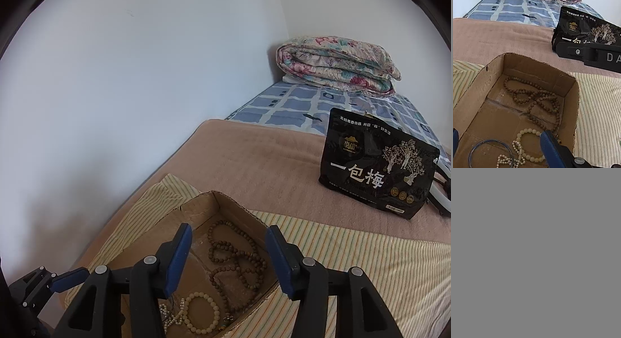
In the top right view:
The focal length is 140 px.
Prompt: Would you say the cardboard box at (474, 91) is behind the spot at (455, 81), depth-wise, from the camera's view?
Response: No

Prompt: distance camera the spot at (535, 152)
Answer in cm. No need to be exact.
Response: 22 cm from the camera.

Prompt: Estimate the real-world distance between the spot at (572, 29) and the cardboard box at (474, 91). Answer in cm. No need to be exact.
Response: Roughly 34 cm.

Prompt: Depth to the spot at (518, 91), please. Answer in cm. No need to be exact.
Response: The spot at (518, 91) sits about 29 cm away.

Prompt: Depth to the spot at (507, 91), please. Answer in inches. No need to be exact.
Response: Its depth is about 11 in.

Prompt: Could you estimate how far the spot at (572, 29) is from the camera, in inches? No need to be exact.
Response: The camera is 16 in from the spot at (572, 29).

